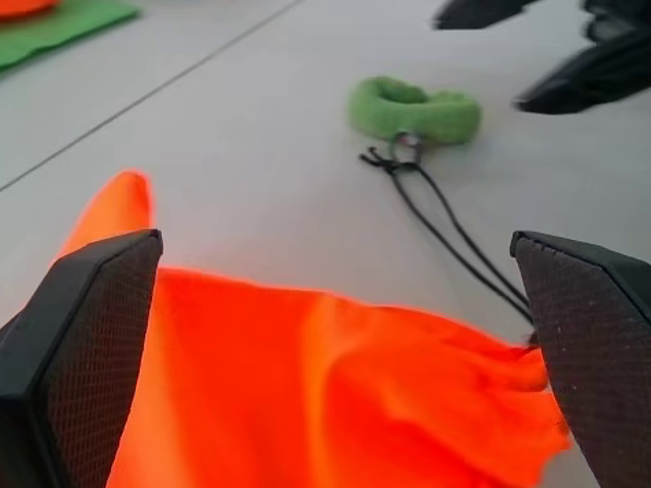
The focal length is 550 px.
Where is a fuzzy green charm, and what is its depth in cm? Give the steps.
Pixel: (388, 106)
Endpoints: (349, 100), (477, 127)
Size in the image = √((477 − 349)² + (127 − 100)²) = 131 px
Real size ≈ 7.4 cm
Distance from the camera = focal length × real size ÷ size in the image = 550 × 7.4 ÷ 131 = 31.1 cm
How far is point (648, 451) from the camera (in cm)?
6.5
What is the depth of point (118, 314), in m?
0.080
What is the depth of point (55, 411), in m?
0.061
